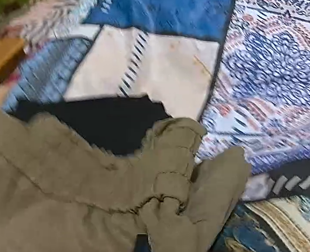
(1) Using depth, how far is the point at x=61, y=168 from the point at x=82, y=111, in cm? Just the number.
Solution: 11.1
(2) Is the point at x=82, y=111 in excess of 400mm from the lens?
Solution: no
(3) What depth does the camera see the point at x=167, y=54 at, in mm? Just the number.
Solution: 325
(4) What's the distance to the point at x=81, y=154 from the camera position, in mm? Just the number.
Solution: 190
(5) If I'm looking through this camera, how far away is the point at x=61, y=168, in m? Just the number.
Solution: 0.180
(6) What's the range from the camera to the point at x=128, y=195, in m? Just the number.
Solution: 0.141
